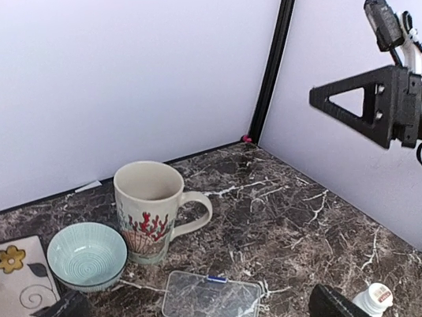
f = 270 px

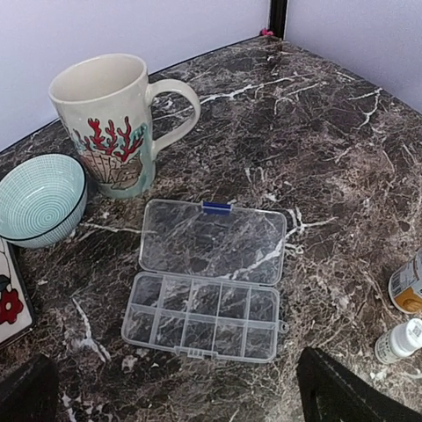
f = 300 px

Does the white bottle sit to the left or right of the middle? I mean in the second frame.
Right
